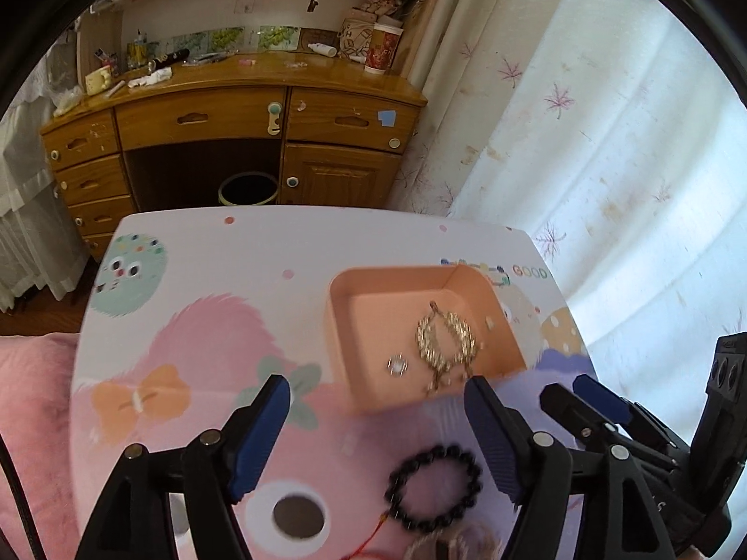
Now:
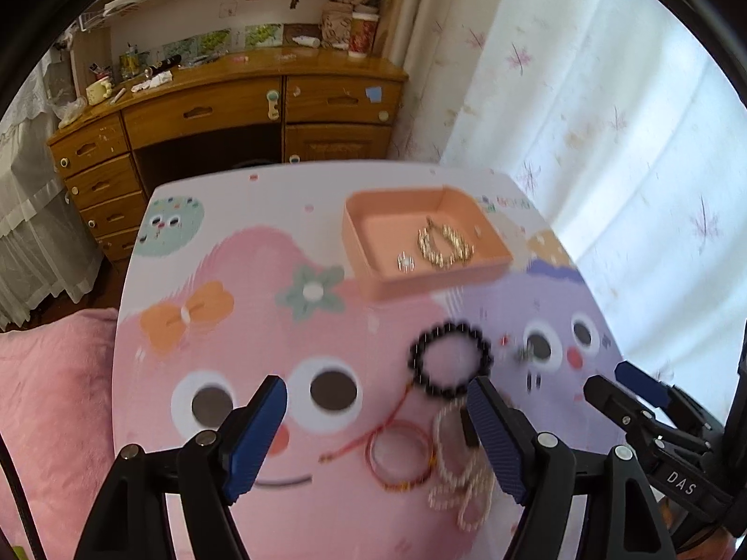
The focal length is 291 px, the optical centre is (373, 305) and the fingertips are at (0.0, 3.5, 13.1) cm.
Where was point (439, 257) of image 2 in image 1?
[439, 360]
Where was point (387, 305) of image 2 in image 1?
[368, 421]
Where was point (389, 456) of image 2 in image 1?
out of view
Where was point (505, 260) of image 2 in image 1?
[517, 370]
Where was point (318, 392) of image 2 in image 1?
[281, 517]
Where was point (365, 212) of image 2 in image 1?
[355, 291]
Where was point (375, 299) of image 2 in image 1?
[355, 412]
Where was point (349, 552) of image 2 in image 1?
out of view
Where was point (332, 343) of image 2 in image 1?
[300, 465]
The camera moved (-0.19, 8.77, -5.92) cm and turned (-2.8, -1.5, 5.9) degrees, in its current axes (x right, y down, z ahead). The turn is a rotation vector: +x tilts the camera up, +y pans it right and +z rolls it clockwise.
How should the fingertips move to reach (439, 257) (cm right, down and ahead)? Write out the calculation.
Same point in image 1: (439, 360)
Lens distortion: small
Corrected for the turn = (439, 360) rotated by (2.8, 1.5, -5.9) degrees = (451, 338)
Parallax in y = 338 − 257 = 81 px
Pixels from centre = 338 − 305 = 33 px
Depth = (focal length × move down − pixels from centre × move ahead) ÷ parallax = (291 × 8.77 − 33 × (-5.92)) ÷ 81 = (2552.07 − (-195.36)) ÷ 81 = 2747.43 ÷ 81 = 33.9 cm
Right of the camera ≈ 7.9 cm
Down from the camera ≈ -5.8 cm
Offset = (right, down, depth) − fingertips = (7.9, -5.8, 33.9) − (0.0, 3.5, 13.1) = (7.9, -9.3, 20.8) cm
Between the fingers? no
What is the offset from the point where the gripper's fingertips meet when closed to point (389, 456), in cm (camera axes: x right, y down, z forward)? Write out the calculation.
Same point in image 1: out of view, so can't triangulate
Depth ≈ 22.4 cm
Right of the camera ≈ 1.4 cm
Down from the camera ≈ 12.9 cm
Offset = (right, down, depth) − fingertips = (1.4, 12.9, 22.4) − (0.0, 3.5, 13.1) = (1.4, 9.4, 9.3) cm
Between the fingers? no
